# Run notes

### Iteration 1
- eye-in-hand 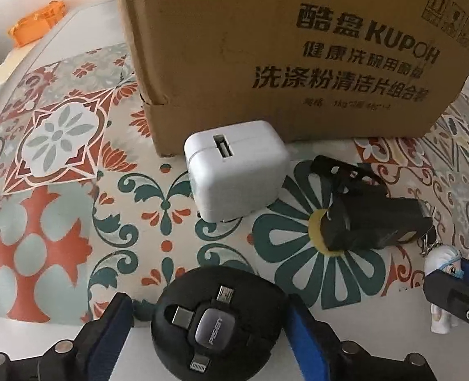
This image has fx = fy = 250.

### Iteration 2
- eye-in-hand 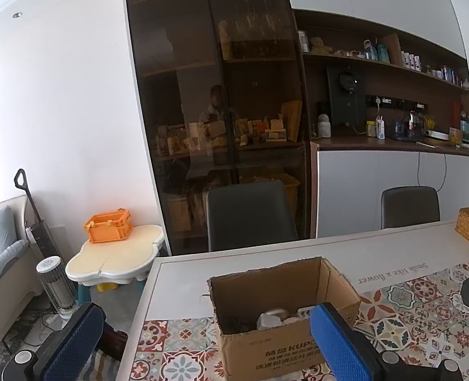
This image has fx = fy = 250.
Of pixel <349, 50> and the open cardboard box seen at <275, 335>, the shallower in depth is the open cardboard box seen at <275, 335>.
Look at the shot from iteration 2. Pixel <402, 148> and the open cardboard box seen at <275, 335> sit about 138.7 cm from each other.
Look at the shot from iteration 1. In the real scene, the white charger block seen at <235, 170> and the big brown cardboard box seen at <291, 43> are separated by 6.3 cm, point to point.
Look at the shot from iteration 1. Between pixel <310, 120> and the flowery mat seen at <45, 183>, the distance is 18.2 cm.
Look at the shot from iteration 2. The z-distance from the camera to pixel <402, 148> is 123.0 cm.
